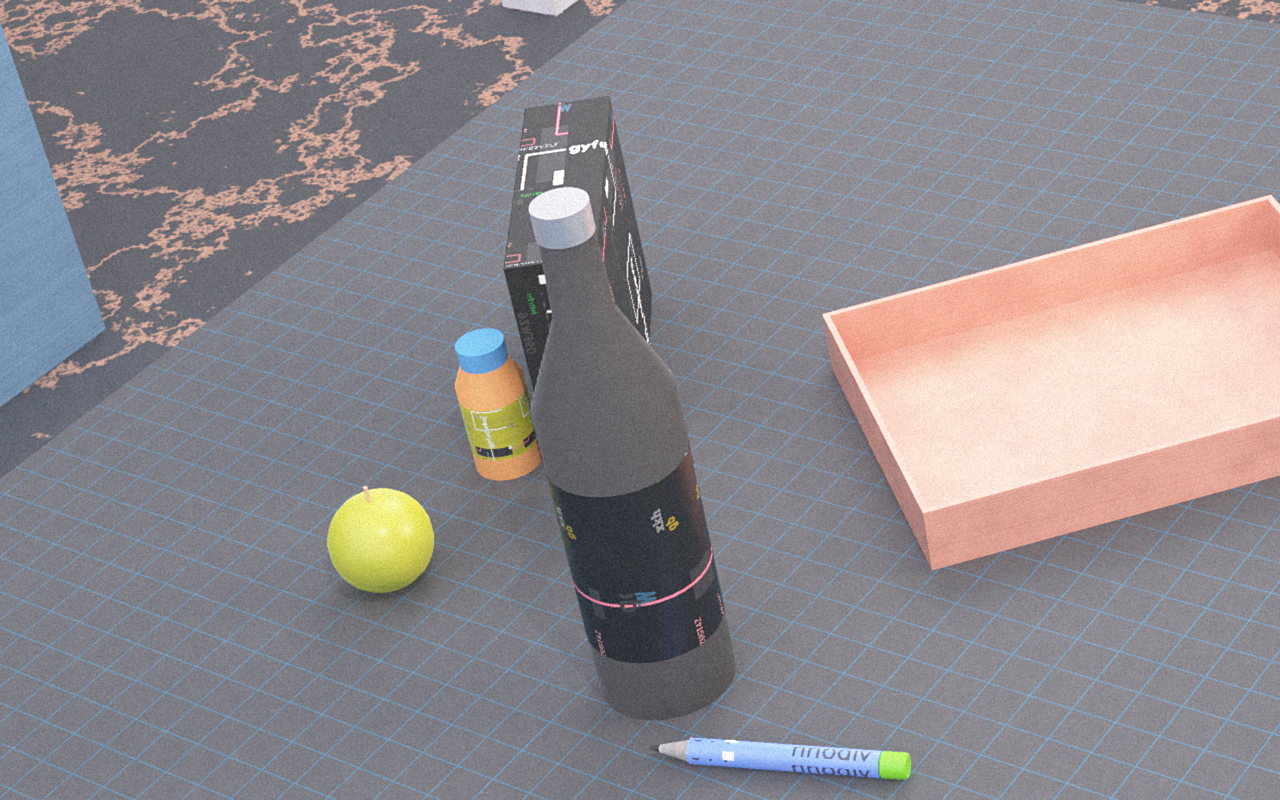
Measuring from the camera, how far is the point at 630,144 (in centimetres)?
203.7

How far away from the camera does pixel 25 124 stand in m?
3.414

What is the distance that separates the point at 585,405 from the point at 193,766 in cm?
32.9

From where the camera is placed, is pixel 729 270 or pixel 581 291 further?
pixel 729 270

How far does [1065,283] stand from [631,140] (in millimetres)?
422

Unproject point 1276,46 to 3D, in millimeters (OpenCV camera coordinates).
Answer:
(452, -251, 1980)

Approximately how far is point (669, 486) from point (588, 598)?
8.5 cm

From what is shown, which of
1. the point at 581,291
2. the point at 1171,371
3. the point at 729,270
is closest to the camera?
the point at 581,291

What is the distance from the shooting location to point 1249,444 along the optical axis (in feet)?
5.102

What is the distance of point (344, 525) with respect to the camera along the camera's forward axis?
63.31 inches

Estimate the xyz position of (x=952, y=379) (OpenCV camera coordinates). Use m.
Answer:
(0.191, -0.013, 1.704)

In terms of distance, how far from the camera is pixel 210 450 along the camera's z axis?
1.798m

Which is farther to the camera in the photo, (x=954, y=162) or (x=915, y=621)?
(x=954, y=162)

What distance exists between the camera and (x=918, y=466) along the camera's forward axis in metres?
1.636

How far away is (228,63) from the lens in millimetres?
4199

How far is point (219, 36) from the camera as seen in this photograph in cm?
428.6

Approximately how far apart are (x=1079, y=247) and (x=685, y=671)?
42.8cm
